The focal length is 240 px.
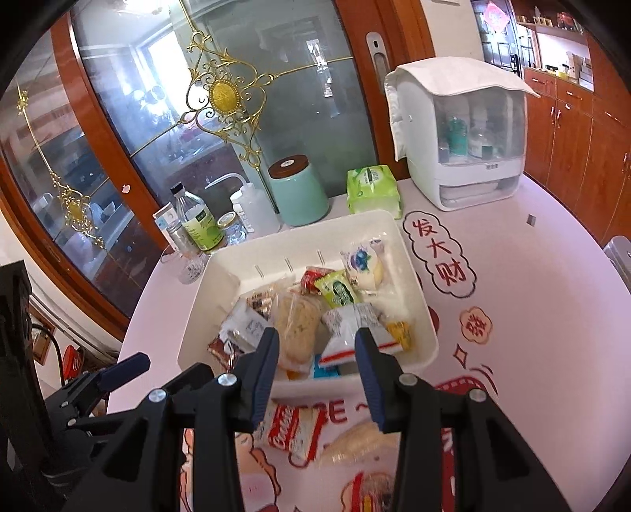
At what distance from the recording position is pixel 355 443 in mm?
195

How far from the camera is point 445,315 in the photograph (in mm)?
302

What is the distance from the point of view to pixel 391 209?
0.444 m

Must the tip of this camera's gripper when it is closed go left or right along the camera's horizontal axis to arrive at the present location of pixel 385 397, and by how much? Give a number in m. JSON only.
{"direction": "right", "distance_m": 0.022}

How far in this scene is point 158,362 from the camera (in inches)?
15.28

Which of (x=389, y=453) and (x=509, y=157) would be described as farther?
(x=509, y=157)

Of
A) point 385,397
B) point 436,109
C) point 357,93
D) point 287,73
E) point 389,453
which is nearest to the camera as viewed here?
point 385,397

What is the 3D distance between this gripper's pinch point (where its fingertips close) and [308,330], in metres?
0.168

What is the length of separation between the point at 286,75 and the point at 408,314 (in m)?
0.521

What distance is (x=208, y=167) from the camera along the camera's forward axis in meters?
0.516

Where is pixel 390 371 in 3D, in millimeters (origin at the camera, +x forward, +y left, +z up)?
(84, -29, -39)

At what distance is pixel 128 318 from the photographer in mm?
964

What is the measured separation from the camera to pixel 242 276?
453 mm

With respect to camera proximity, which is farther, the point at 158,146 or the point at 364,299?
the point at 158,146

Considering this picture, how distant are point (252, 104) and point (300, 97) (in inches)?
4.23

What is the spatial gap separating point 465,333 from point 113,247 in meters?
1.703

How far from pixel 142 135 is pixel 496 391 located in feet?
2.768

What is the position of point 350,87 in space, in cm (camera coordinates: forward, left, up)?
(42.0, -7.5, 41.1)

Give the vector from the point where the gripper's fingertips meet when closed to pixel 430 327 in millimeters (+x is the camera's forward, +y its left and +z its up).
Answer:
(85, -111, -19)

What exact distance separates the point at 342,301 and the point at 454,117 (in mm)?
365

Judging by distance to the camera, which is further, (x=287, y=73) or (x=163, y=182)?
(x=163, y=182)

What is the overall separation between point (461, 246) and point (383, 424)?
39.6 centimetres

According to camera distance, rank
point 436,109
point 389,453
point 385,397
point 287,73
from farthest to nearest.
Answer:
point 287,73
point 436,109
point 389,453
point 385,397

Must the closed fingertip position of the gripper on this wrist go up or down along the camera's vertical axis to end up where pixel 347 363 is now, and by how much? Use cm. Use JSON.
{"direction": "down", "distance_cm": 7.2}

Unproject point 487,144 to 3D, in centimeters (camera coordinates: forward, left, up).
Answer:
(32.1, -32.0, 23.7)

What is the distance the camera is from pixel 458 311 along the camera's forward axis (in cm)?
29.8

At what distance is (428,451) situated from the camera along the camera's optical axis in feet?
0.146
